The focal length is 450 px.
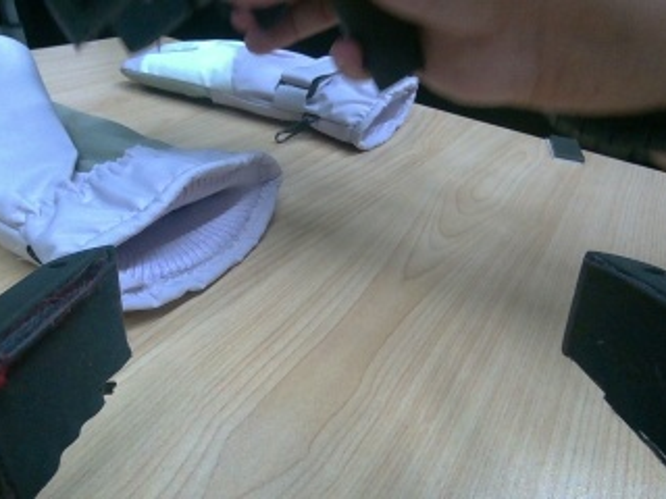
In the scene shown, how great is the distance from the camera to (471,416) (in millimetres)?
155

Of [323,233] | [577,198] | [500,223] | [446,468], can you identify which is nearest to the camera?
[446,468]

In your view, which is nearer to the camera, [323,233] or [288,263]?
[288,263]

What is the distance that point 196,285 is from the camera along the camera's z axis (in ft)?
0.599

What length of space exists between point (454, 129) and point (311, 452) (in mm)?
308

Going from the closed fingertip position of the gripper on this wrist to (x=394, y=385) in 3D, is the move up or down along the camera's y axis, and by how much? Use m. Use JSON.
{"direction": "down", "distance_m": 0.041}

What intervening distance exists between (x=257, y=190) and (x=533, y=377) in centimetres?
14.6

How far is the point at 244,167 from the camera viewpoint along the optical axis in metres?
0.204

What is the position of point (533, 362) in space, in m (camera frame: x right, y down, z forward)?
(0.077, 0.044, 0.179)

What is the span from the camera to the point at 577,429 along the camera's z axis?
0.156 metres

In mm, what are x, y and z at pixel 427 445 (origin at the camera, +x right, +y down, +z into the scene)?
(29, 62, 143)

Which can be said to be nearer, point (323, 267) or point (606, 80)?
point (606, 80)

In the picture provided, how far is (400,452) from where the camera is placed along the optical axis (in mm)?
140

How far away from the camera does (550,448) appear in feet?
0.488

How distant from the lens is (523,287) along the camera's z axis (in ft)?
0.712

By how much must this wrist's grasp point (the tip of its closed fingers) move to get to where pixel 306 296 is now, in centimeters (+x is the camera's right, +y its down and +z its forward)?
(-1.3, 1.2, 7.9)

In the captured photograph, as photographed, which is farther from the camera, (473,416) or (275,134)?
(275,134)

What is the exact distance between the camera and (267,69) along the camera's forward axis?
1.105 feet

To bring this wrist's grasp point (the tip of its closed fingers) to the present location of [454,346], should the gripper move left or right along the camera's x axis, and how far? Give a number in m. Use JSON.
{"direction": "right", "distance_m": 0.046}

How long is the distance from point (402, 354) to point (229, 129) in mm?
227

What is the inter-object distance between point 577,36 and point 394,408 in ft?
0.435

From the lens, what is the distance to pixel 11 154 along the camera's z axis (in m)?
0.197

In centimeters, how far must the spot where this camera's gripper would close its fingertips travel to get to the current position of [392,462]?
6.3

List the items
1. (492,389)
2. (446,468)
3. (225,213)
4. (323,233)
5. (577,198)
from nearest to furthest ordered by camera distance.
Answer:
(446,468)
(492,389)
(225,213)
(323,233)
(577,198)

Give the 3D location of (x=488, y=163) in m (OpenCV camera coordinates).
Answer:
(0.110, -0.062, 0.330)

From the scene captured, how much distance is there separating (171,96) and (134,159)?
21.7 centimetres

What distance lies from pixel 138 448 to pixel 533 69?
0.176 m
